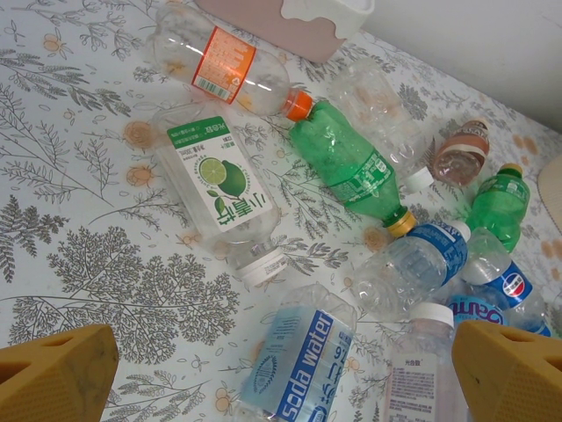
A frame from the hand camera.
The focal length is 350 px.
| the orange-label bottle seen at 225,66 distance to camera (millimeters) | 305 |
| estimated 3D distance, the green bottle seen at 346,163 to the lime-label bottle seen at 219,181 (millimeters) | 131 |
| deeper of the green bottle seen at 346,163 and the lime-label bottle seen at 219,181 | green bottle |
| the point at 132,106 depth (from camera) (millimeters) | 309 |
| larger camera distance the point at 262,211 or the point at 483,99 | point at 483,99 |
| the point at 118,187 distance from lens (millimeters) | 281 |
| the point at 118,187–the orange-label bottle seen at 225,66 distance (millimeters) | 140 |
